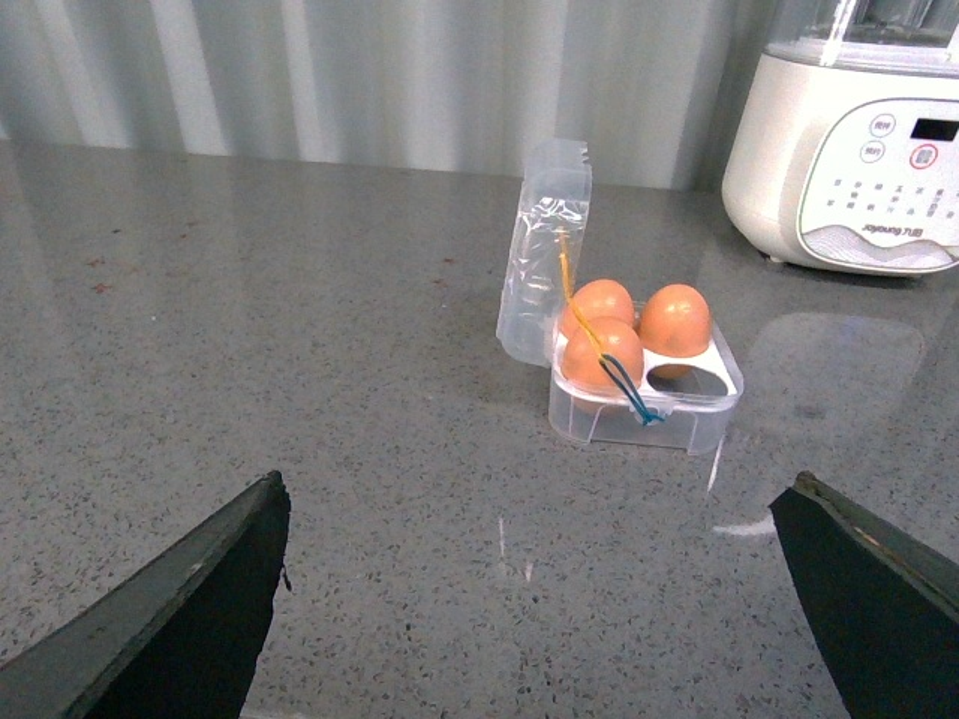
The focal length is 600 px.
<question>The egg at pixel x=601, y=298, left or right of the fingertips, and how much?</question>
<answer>2.4 inches right.</answer>
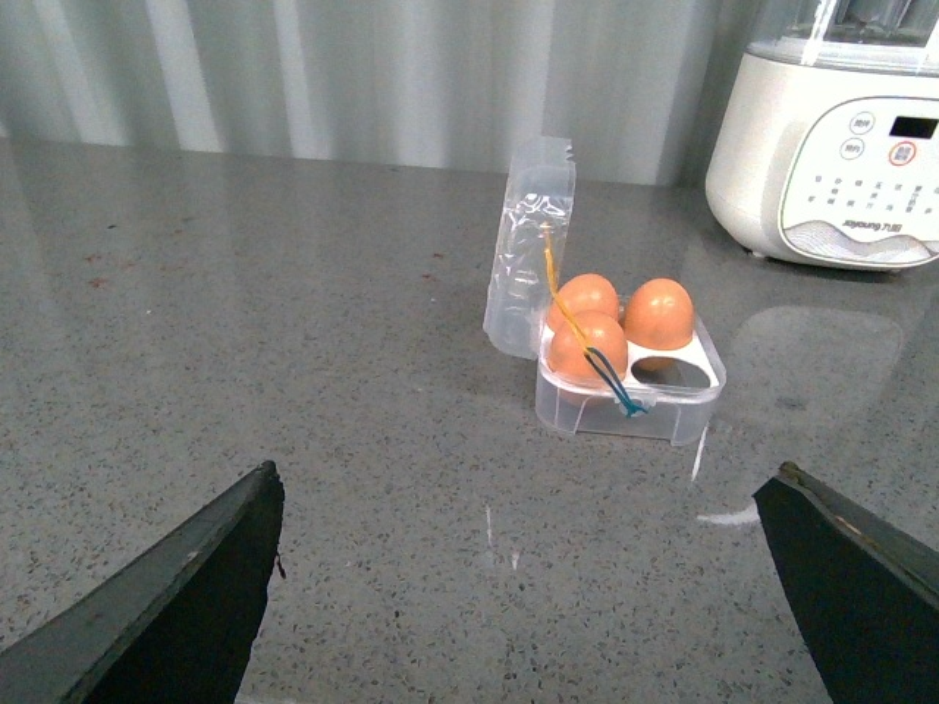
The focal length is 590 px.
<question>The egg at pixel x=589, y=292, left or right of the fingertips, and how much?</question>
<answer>2.4 inches right.</answer>
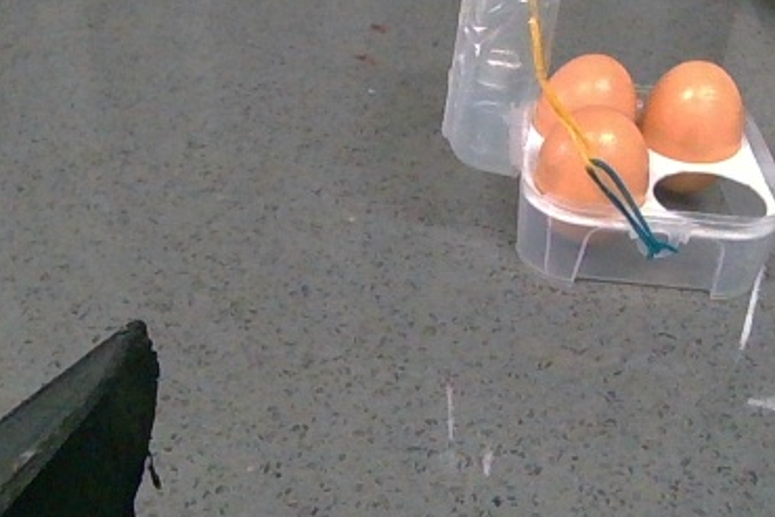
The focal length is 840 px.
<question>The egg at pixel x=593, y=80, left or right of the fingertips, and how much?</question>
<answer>2.4 inches right.</answer>
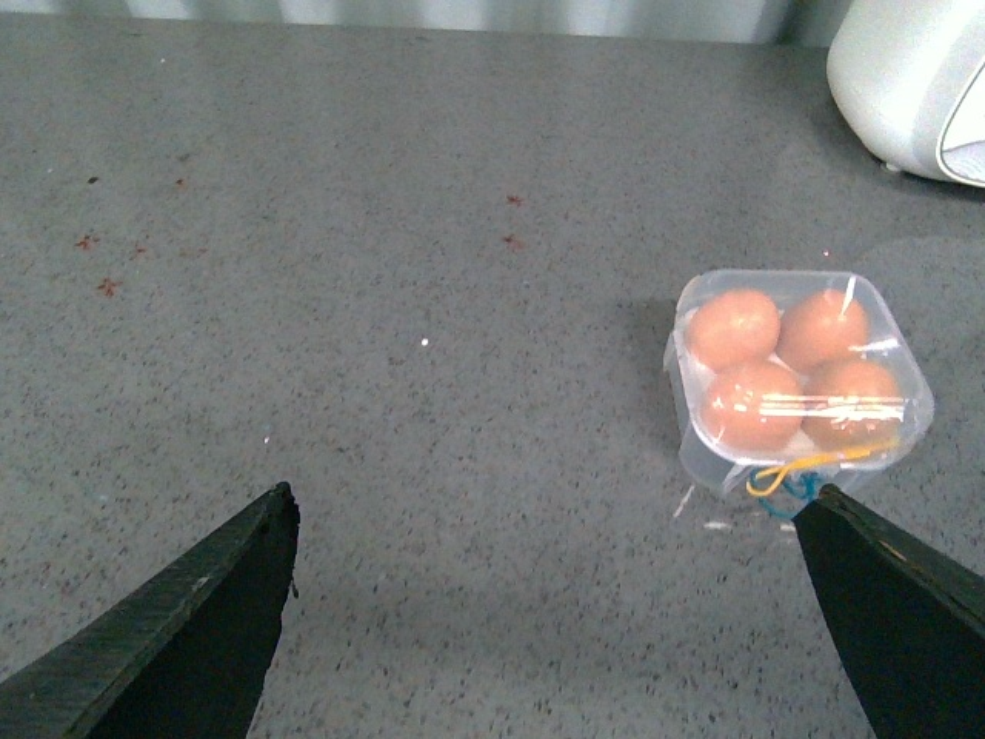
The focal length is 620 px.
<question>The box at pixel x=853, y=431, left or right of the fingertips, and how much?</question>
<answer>5.8 inches right.</answer>
